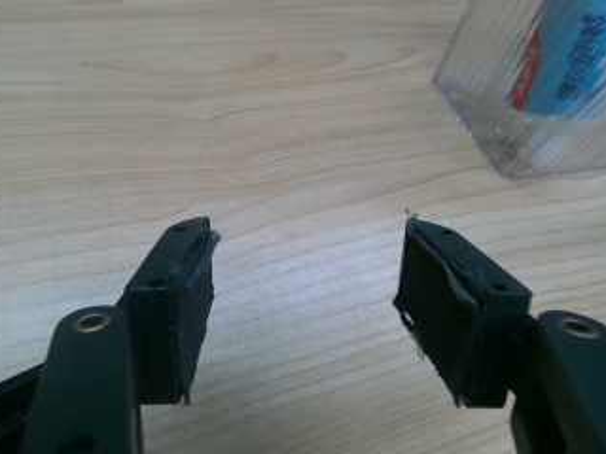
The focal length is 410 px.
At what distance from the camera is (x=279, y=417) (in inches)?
4.82

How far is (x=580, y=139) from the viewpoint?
0.192 meters

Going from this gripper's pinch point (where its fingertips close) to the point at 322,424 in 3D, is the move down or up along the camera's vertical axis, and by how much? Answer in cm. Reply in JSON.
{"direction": "down", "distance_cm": 5.2}

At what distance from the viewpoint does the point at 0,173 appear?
0.146 m

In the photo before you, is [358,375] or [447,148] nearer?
[358,375]

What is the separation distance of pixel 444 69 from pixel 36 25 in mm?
216

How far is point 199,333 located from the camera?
0.085 metres

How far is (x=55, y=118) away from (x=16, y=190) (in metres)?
0.040

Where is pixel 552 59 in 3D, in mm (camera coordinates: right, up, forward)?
(99, 67, 173)

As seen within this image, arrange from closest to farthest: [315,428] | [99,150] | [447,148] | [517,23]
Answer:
[315,428] < [99,150] < [517,23] < [447,148]

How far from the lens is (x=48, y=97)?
0.568 ft

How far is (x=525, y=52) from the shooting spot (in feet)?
0.600

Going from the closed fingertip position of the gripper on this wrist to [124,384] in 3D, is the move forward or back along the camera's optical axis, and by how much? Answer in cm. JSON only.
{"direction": "back", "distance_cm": 6.1}

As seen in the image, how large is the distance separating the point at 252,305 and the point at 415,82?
0.550ft

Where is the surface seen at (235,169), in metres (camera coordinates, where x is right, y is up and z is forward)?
(-0.029, 0.025, 0.173)

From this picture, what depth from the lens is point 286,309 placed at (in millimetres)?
143

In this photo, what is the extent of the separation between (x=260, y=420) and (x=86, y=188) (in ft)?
0.347

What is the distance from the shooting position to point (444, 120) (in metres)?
0.224

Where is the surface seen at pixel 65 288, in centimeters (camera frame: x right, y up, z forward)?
(-7.8, -2.0, 12.8)

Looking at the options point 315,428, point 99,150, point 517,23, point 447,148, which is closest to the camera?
point 315,428

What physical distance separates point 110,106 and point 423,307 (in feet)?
0.521

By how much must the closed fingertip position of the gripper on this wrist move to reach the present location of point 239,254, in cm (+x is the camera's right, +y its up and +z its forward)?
(-2.3, -0.3, 3.6)

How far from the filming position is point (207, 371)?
12.5 centimetres

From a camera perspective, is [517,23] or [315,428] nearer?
[315,428]

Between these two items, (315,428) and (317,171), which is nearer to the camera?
(315,428)

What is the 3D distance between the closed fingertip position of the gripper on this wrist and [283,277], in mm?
37

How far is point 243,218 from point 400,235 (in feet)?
0.212
